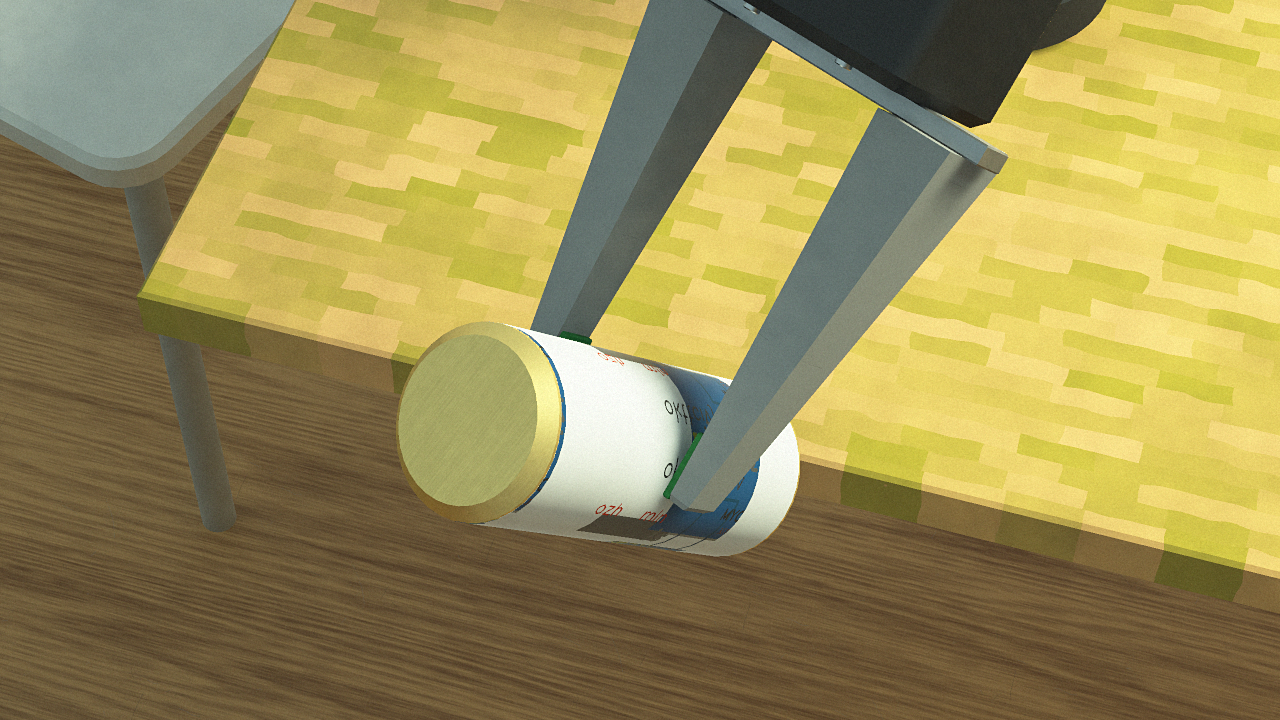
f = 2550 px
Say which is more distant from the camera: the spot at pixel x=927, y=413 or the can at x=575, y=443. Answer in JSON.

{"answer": "spot at pixel x=927, y=413"}

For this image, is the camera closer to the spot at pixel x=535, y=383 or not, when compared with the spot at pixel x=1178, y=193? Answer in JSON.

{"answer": true}

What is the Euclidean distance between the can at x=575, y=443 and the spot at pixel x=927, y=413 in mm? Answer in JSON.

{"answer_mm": 433}

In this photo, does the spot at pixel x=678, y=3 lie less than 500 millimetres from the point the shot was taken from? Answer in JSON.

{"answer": false}

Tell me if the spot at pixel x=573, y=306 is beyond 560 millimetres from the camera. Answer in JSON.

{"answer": true}

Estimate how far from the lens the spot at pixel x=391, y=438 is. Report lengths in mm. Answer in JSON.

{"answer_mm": 2146}

